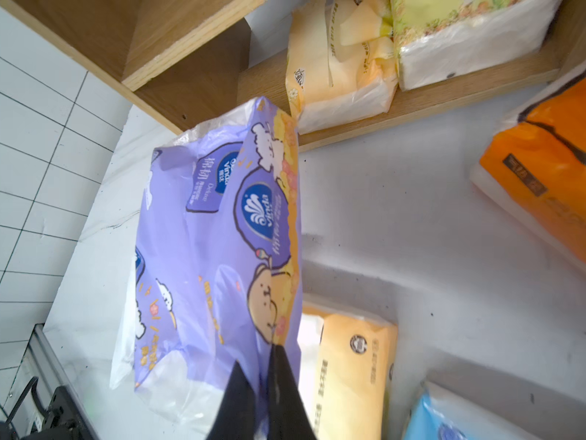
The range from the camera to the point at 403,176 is 0.25 m.
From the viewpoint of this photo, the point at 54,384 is 0.39 m away.
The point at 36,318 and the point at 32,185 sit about 0.29 m from each other.
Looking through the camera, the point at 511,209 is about 0.20 m away.
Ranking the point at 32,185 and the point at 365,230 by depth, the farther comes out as the point at 32,185.
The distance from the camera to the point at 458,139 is 0.23 m.
